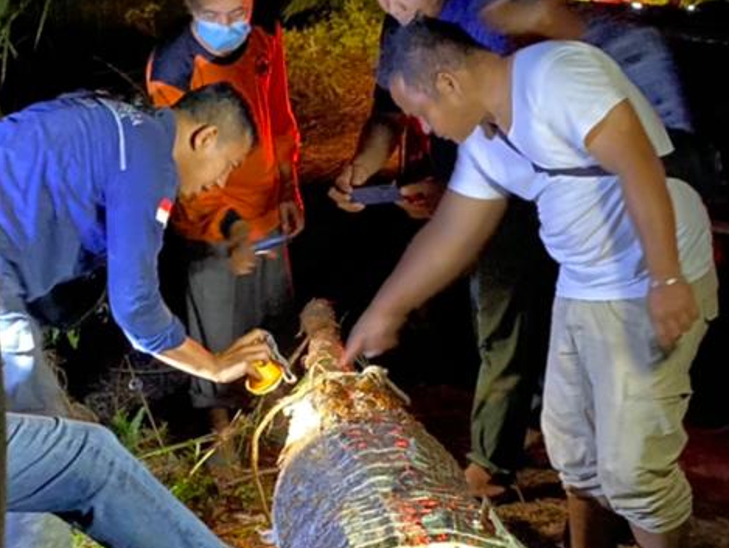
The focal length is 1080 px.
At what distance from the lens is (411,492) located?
9.78ft

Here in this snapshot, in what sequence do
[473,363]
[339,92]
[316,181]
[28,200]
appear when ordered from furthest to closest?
1. [339,92]
2. [316,181]
3. [473,363]
4. [28,200]

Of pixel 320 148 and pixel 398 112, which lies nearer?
pixel 398 112

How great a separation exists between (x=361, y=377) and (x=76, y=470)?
4.39 ft

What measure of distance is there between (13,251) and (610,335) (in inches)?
75.8

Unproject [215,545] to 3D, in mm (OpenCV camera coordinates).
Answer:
(-379, 687, 2669)

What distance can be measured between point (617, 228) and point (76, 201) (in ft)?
5.65

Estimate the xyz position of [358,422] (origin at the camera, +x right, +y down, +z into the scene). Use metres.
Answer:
(-0.02, 0.47, 3.40)

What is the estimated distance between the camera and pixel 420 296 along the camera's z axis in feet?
13.1

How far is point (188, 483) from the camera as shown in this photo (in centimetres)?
447

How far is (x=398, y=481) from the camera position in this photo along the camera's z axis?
3.03 m

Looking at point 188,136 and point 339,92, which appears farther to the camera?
point 339,92

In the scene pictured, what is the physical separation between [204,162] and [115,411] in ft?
6.12

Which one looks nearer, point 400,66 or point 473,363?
point 400,66

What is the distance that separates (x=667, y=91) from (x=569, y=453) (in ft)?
5.03

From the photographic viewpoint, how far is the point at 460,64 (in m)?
3.60

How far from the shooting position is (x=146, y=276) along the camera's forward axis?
3.41 metres

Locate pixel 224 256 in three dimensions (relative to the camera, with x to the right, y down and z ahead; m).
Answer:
(-0.62, -0.08, 4.75)

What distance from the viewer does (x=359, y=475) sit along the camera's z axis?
3.08 metres

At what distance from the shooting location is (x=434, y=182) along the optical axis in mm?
5026

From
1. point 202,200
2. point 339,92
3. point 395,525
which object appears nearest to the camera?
point 395,525

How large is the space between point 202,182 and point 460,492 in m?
1.39

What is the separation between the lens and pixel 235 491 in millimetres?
4551
